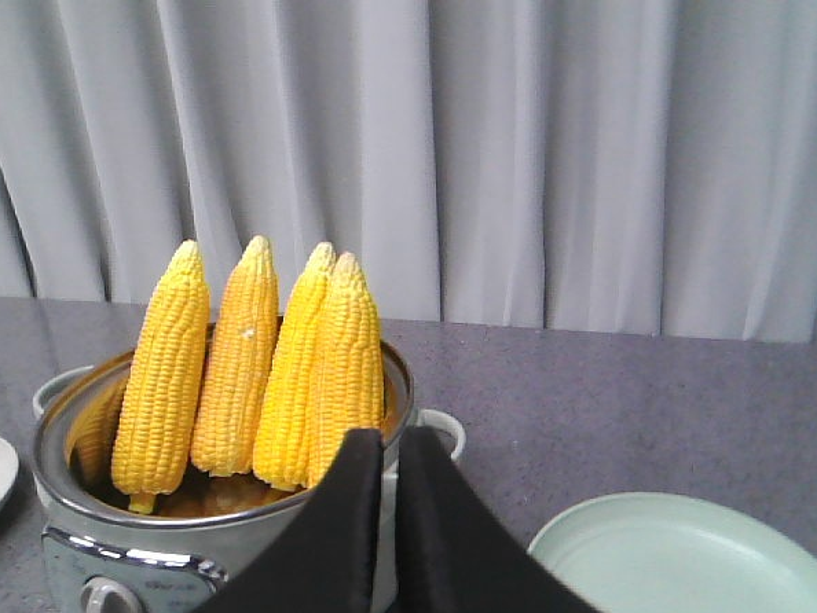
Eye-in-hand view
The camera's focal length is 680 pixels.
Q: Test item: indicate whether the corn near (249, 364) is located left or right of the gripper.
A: left
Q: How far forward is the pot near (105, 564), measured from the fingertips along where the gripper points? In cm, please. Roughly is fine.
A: 18 centimeters
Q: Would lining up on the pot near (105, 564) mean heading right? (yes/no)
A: no
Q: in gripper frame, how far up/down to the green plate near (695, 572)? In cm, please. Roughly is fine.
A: 25 centimeters down
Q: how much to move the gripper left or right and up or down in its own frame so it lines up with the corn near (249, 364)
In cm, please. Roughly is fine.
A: 10 centimeters left and 14 centimeters down
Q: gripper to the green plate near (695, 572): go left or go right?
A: right
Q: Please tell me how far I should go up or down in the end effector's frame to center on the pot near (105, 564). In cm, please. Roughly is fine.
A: 18 centimeters down
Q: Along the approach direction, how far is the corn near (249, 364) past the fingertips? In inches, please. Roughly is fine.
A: 13 inches
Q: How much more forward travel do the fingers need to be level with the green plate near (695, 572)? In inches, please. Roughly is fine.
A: 10 inches
